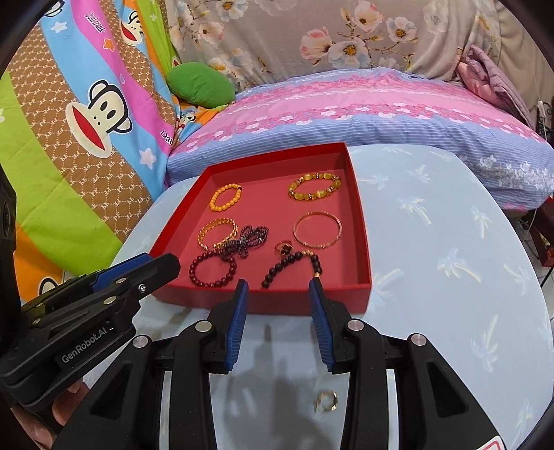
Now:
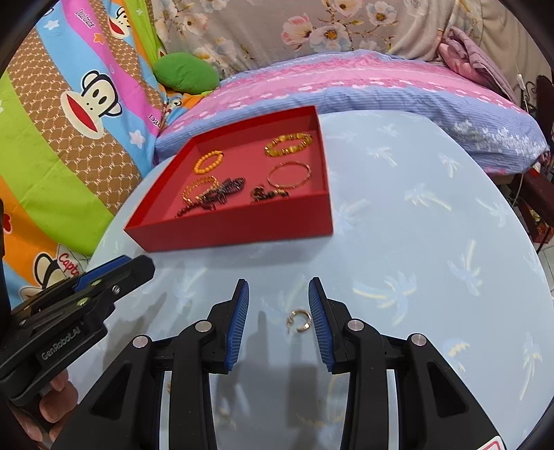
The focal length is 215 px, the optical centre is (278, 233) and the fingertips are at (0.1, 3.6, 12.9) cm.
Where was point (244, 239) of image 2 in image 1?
[271, 310]
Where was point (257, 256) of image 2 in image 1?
[284, 330]
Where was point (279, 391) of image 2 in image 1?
out of view
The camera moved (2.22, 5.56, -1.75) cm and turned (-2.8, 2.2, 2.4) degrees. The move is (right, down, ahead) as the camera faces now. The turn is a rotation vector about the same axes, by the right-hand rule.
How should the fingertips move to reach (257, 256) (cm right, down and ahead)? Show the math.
In image 1: (284, 330)
Lens distortion: too large to triangulate
Estimated depth ≈ 20.0 cm
Right of the camera = (x - centre x) * depth / focal length = (257 - 278) * 20.0 / 215 = -2.0 cm
Down from the camera = (y - centre y) * depth / focal length = (256 - 233) * 20.0 / 215 = 2.1 cm
Offset = (right, down, depth) - fingertips = (-2.0, 2.1, 20.0) - (0.1, 3.6, 12.9) = (-2.1, -1.5, 7.1) cm
Between the fingers? no
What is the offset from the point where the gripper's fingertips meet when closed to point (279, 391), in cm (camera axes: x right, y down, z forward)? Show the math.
In image 1: out of view, so can't triangulate
Estimated depth ≈ 11.9 cm
Right of the camera ≈ 0.1 cm
Down from the camera ≈ 10.9 cm
Offset = (right, down, depth) - fingertips = (0.1, 10.9, 11.9) - (0.1, 3.6, 12.9) = (0.0, 7.3, -1.0) cm
Between the fingers? no
